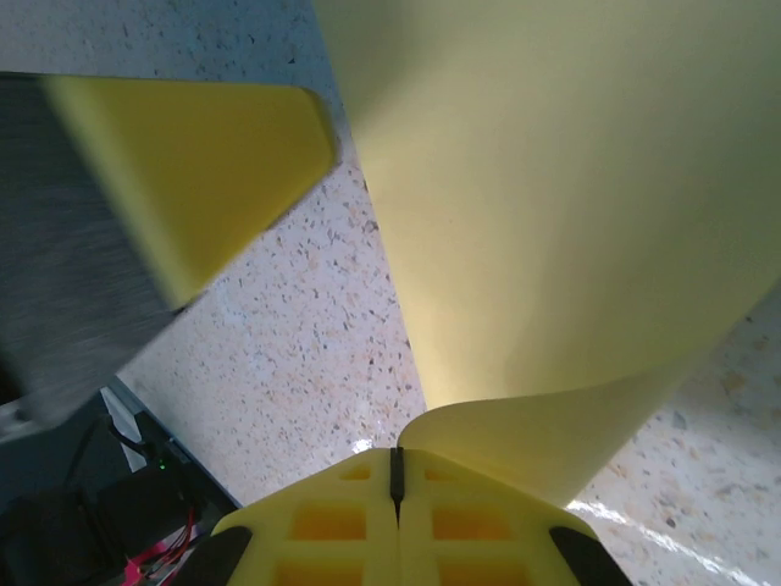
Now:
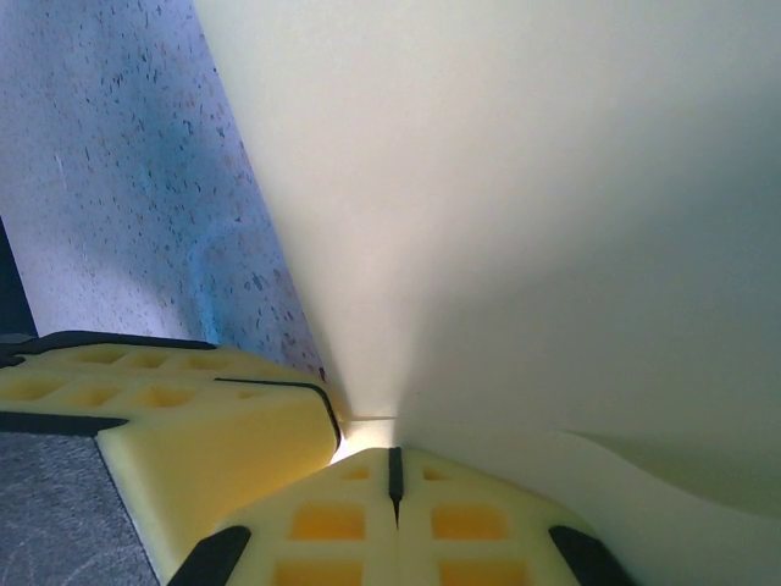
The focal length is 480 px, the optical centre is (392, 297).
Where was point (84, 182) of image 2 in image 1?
[120, 62]
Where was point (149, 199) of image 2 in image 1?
[197, 63]
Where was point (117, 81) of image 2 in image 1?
out of view
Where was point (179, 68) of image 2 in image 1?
out of view
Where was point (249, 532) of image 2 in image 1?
on the gripper
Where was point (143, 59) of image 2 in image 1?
out of view
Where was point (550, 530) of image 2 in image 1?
on the gripper
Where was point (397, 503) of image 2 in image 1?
on the gripper
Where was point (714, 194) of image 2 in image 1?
out of view
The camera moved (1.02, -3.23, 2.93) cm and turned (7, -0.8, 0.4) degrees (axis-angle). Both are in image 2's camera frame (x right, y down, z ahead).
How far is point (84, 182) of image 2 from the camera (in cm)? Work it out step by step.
Same point in image 1: (120, 62)
Lens distortion: small
Corrected for the turn = (120, 62) rotated by (-7, 0.8, -0.4) degrees = (141, 134)
Parallax in x = 141 − 84 = 57 px
Pixels from centre = 141 − 392 = -251 px
Depth = (focal length × move right − pixels from centre × move ahead) / parallax = (480 × 1.02 − (-251) × 2.93) / 57 = (489.6 − (-735.43)) / 57 = 1225.03 / 57 = 21.5 cm
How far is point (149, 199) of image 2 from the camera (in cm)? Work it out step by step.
Same point in image 1: (197, 63)
Lens distortion: small
Corrected for the turn = (197, 63) rotated by (-7, 0.8, -0.4) degrees = (213, 134)
Parallax in y = 134 − 199 = -65 px
Pixels from centre = 134 − 297 = -163 px
Depth = (focal length × move down − pixels from centre × move ahead) / parallax = (480 × (-3.23) − (-163) × 2.93) / (-65) = (-1550.4 − (-477.59)) / (-65) = -1072.81 / (-65) = 16.5 cm
